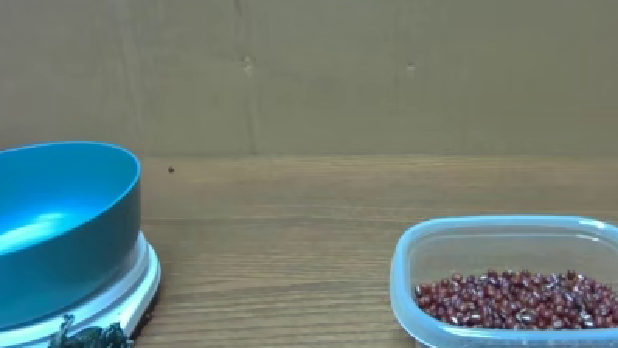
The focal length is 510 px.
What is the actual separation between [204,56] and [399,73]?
0.755 ft

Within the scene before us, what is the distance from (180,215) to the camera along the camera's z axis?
1.735 feet

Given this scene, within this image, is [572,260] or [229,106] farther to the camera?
[229,106]

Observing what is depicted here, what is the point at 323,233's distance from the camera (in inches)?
18.66

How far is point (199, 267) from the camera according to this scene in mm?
444

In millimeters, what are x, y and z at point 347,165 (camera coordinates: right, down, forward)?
(47, -10, 604)

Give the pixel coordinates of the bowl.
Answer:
(16, 235)

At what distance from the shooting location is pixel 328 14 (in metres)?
0.565

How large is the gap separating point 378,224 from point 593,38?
324 millimetres

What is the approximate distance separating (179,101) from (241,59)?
0.322 ft

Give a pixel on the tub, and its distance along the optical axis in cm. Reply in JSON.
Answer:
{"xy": [420, 320], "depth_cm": 25.6}

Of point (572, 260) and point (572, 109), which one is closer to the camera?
point (572, 260)

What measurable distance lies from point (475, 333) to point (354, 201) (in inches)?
11.26

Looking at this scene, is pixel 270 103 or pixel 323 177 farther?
pixel 270 103

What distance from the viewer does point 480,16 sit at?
1.759ft

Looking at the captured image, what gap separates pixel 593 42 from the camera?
526 millimetres

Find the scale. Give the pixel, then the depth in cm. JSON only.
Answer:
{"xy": [124, 299], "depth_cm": 37.5}

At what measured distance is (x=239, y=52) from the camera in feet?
1.972

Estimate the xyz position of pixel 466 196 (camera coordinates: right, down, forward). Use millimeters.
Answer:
(166, 24, 514)

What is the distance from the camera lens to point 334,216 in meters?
0.502
